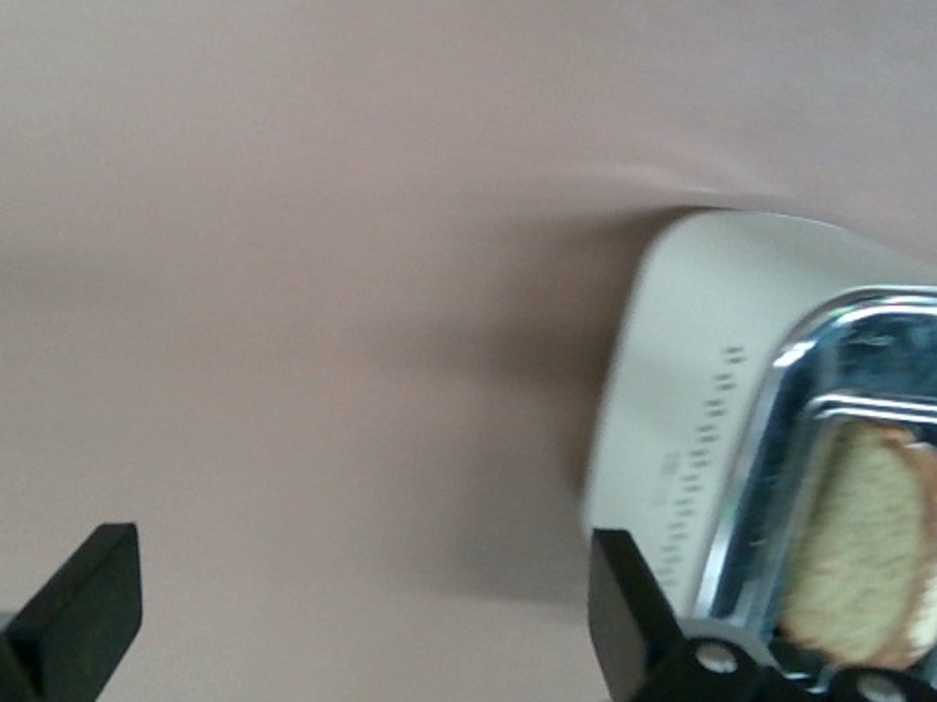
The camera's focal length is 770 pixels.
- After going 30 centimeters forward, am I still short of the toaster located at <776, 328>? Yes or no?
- No
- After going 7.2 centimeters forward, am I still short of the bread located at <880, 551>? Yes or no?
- Yes
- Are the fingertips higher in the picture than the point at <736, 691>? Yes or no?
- Yes.
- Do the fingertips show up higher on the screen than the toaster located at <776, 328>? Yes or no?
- No.
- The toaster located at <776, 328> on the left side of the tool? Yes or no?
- No
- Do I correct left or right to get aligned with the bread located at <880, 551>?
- Right.
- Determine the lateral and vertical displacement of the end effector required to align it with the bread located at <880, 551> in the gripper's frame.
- 20.0 centimeters to the right; 7.4 centimeters down.
